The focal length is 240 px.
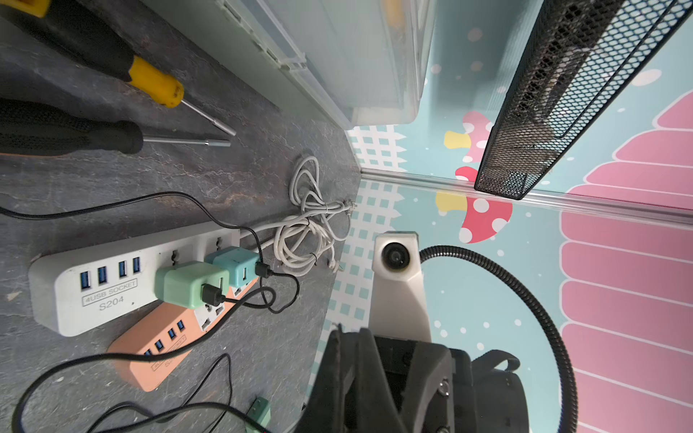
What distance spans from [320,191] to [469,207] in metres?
0.52

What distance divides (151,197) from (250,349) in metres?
0.30

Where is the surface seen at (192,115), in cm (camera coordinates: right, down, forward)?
(-16.4, -9.3, 25.3)

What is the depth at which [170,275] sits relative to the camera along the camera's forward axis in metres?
0.21

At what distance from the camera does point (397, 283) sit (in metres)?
0.19

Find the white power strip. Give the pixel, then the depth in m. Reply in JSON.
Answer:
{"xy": [94, 292], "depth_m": 0.174}

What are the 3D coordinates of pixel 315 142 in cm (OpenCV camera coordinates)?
(-7.2, -13.4, 51.1)

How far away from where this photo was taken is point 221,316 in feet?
0.97

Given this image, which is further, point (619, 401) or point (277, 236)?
point (619, 401)

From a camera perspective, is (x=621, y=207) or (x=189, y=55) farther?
(x=621, y=207)

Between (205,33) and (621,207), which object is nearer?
(205,33)

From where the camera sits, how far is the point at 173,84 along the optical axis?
0.681 ft

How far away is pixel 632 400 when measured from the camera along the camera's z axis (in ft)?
1.83

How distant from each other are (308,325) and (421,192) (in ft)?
1.81

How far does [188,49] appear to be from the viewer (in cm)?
23.8

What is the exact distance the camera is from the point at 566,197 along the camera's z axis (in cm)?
71.8

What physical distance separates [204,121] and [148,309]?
0.625 feet

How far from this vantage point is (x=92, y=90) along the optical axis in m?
0.18
